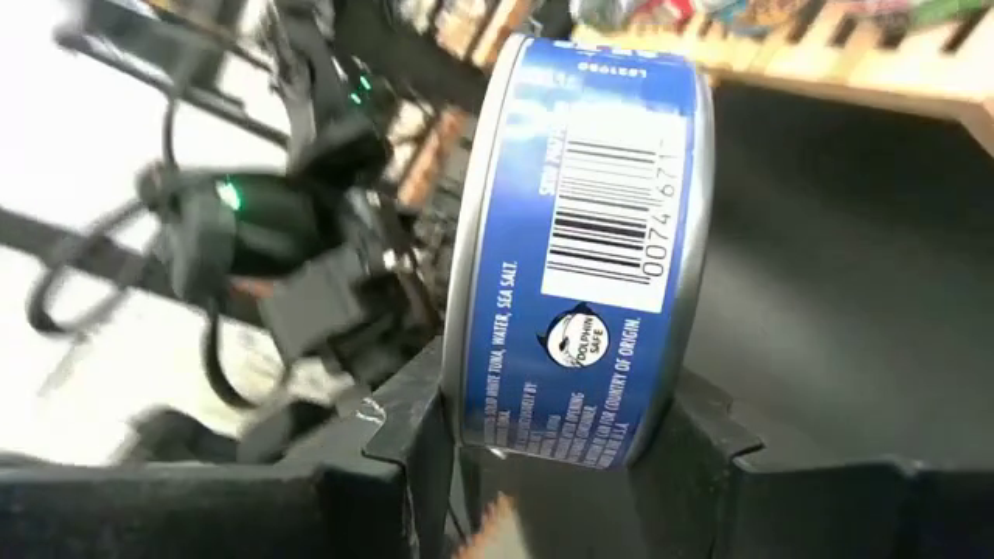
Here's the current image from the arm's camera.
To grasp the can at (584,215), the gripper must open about 1.4 inches.
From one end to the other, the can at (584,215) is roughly 2.8 inches.
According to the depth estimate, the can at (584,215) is 2.9 inches from the camera.
